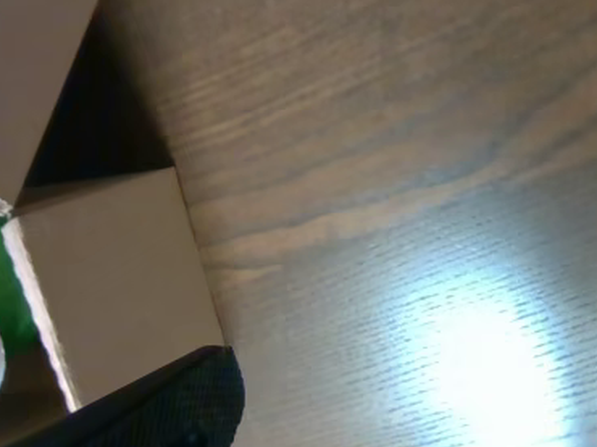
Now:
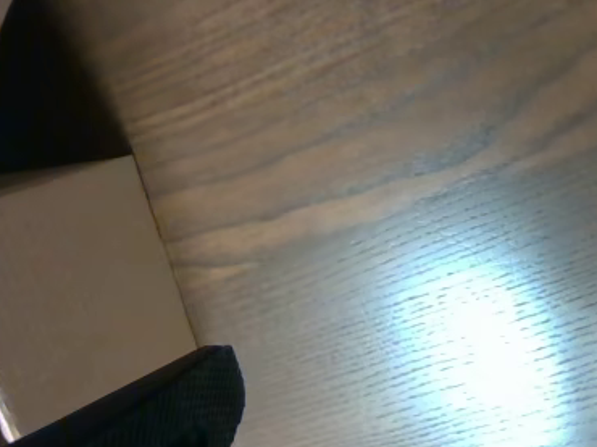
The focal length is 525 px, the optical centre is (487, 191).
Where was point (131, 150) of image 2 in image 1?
[173, 163]
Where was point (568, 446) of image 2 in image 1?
[566, 438]
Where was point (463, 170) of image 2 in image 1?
[471, 181]
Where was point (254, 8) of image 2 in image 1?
[288, 38]
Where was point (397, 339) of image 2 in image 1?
[409, 337]
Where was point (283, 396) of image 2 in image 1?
[302, 390]
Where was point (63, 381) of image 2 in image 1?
[119, 362]
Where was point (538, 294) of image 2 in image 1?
[537, 294]
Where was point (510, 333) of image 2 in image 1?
[512, 331]
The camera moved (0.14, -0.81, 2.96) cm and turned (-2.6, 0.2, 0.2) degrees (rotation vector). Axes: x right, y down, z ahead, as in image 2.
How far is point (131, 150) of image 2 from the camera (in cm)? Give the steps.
Match in image 1: (173, 163)
Lens distortion: small
Without the rotation = (173, 163) rotated by (2.6, -0.2, -0.2) degrees = (169, 140)
Shift in x = 169 - 131 = 38 px
Pixels from centre = 169 - 487 = -318 px
Depth = (focal length * move right - pixels from centre * move ahead) / shift = (525 * 0.14 - (-318) * 2.96) / 38 = (73.5 - (-941.28)) / 38 = 1014.78 / 38 = 26.7 cm
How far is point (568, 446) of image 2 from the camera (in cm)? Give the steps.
Match in image 1: (566, 438)
Lens distortion: small
Without the rotation = (566, 438) rotated by (2.6, -0.2, -0.2) degrees = (563, 409)
Shift in y = 409 - 446 = -37 px
Pixels from centre = 409 - 191 = 218 px
Depth = (focal length * move down - pixels from centre * move ahead) / shift = (525 * (-0.81) - 218 * 2.96) / (-37) = (-425.25 - 645.28) / (-37) = -1070.53 / (-37) = 28.9 cm
